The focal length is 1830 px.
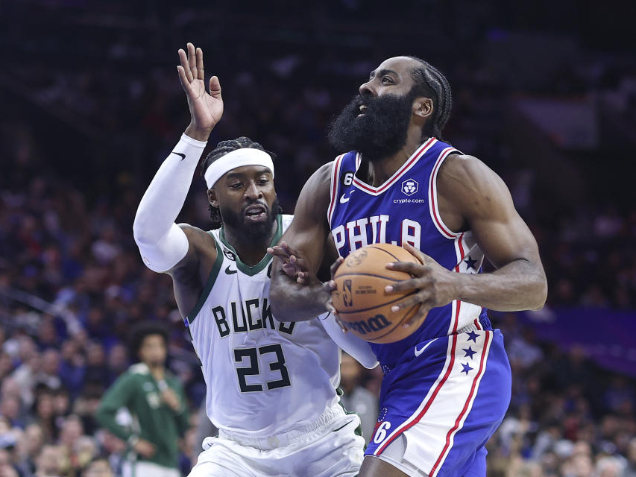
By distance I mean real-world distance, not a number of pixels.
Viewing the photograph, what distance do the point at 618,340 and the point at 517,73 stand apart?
15.1 meters

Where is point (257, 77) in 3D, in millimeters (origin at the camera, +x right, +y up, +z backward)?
(-1208, 3228, -36569)

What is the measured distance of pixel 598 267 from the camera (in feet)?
107

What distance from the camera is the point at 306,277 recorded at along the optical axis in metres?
7.74

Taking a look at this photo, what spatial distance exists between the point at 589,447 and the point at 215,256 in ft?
44.8

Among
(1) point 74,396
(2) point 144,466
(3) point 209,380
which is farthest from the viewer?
(1) point 74,396

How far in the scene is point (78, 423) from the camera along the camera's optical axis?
17574 mm

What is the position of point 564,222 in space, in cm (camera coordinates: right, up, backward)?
(484, 31, -3585)

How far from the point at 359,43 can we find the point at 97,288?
1717 centimetres

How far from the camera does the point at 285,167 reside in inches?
1288

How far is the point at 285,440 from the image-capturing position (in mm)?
8251

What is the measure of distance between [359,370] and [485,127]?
17.5m

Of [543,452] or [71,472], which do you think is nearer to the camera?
[71,472]

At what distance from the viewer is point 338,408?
8.53 metres

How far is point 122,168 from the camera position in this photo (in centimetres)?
3130

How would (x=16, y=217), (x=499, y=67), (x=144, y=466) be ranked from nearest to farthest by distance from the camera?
(x=144, y=466), (x=16, y=217), (x=499, y=67)

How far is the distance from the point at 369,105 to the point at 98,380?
479 inches

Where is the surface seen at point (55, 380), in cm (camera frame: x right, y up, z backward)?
(-285, -154, -1986)

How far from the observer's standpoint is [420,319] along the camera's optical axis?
655 cm

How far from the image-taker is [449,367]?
23.9 ft

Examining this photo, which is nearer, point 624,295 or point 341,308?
point 341,308

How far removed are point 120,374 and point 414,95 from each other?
13142 millimetres

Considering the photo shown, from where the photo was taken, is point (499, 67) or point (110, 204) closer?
point (110, 204)
